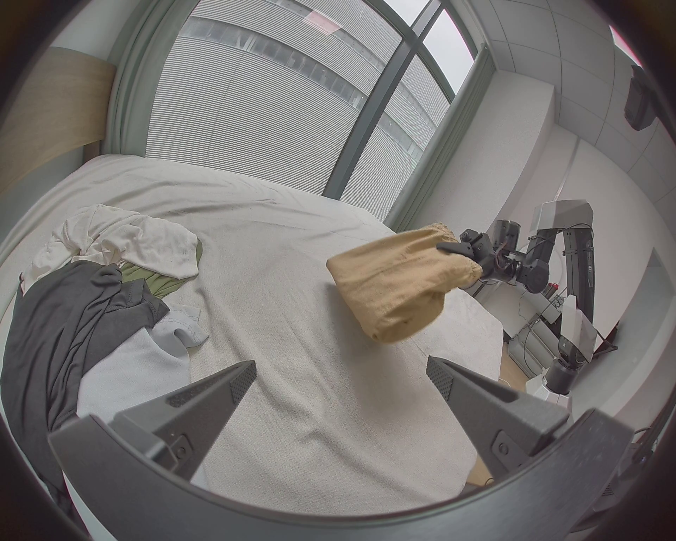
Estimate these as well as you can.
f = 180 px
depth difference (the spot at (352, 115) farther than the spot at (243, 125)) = 30.1 cm
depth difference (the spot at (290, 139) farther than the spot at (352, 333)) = 70.3 cm
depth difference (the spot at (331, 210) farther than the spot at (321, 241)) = 42.6 cm
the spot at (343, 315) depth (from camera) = 37.0 cm
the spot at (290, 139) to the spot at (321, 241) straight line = 93.5 cm
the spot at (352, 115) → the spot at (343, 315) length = 149.3 cm
